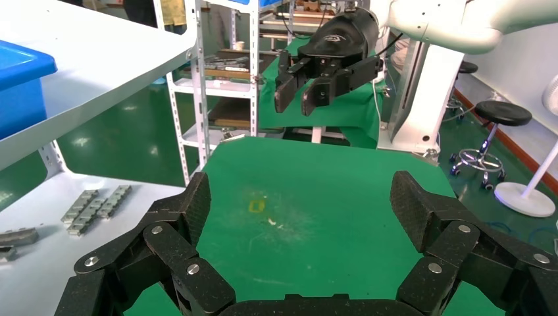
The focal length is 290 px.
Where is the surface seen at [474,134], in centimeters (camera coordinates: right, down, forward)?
(162.0, -22.5, 235.8)

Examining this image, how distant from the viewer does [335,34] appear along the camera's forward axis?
0.342 meters

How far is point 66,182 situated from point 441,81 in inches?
60.74

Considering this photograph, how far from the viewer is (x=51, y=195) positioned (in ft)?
2.108

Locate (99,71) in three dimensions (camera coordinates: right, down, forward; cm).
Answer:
(-26.2, -13.1, 41.3)

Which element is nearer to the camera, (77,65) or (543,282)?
(543,282)

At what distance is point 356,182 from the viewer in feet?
2.068

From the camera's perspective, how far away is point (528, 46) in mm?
2067

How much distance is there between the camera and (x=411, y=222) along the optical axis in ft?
0.446

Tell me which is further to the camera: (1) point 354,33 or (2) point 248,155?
(2) point 248,155

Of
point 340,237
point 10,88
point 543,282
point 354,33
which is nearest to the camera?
point 543,282

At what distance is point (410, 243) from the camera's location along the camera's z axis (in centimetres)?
49.5

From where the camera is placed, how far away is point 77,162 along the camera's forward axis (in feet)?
5.832

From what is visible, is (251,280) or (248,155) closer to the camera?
(251,280)

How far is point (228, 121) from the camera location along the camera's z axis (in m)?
1.483

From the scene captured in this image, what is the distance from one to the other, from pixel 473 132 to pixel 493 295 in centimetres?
277.8

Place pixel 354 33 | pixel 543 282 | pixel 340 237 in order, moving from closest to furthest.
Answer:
pixel 543 282 < pixel 354 33 < pixel 340 237

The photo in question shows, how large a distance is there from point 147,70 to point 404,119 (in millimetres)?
1395

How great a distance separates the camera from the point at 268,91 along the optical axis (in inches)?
45.45

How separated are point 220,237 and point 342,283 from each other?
210 millimetres

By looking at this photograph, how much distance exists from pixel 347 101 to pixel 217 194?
78.5cm

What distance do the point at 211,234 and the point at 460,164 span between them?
1.915 metres

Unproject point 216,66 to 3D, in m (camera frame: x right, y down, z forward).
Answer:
(-0.294, -0.444, 1.337)
